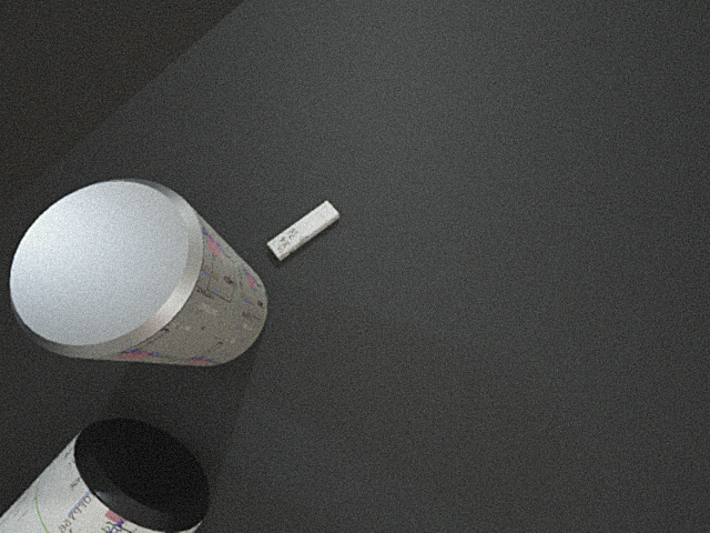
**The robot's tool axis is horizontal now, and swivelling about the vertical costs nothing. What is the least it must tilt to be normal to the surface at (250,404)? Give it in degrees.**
90

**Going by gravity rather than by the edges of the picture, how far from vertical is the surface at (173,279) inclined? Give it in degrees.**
88

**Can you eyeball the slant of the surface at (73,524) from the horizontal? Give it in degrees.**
2

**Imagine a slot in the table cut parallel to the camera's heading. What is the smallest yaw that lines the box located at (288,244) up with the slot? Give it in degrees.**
51

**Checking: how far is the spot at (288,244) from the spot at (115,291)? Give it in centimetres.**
12.6

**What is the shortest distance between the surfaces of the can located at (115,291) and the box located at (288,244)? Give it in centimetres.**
1.9

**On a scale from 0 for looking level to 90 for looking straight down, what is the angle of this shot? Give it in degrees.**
72

